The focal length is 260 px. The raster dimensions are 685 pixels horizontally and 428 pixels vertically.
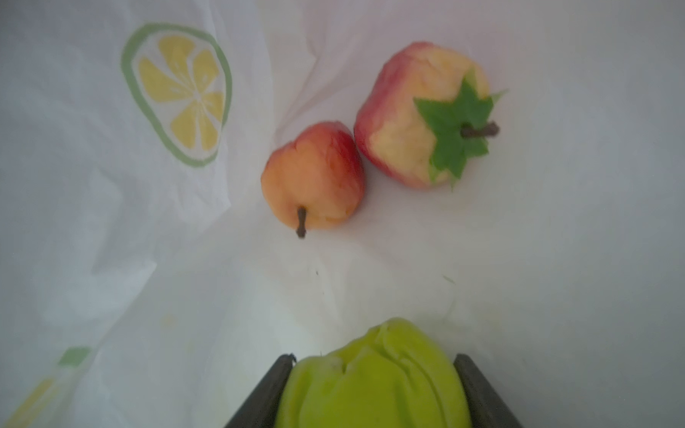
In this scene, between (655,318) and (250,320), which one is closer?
(655,318)

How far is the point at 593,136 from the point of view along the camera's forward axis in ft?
0.30

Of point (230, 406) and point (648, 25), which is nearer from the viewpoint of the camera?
point (648, 25)

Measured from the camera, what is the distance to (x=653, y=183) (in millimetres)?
77

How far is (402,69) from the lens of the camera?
0.366 ft

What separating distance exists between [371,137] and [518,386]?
0.10 meters

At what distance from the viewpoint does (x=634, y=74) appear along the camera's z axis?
88 mm

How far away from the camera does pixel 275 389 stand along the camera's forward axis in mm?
75

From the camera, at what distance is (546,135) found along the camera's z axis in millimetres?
101

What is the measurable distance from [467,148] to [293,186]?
84 millimetres

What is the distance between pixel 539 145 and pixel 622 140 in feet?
0.08

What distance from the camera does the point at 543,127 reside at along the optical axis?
102mm

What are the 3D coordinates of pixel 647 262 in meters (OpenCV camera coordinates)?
(0.092, 0.014, 0.073)

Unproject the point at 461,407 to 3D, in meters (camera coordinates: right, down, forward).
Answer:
(0.032, 0.049, 0.067)

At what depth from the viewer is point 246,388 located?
153 mm

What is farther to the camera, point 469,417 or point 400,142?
point 400,142

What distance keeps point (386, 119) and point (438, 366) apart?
9.0 centimetres
